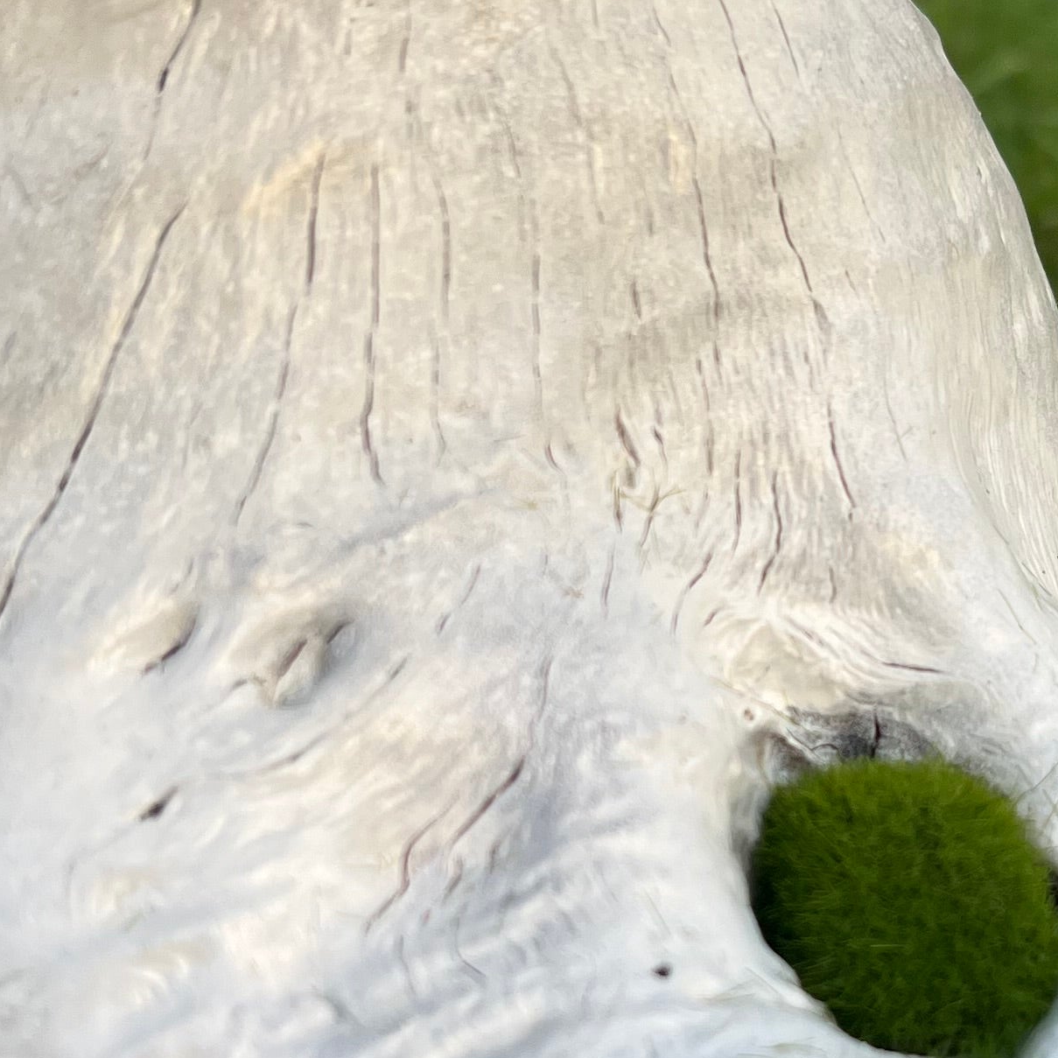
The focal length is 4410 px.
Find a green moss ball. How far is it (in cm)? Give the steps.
Pixel: (911, 910)
Opposite edges: (791, 783), (1027, 1037)
Apparent size = sqrt((1027 - 791)^2 + (1037 - 783)^2) = 347 px
Physical size: about 3.3 cm
Distance = focal length * physical size / apparent size = 4410 * 3.3 / 347 = 41.9 cm
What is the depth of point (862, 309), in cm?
47.2
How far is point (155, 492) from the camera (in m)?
0.430
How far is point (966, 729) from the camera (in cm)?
44.2
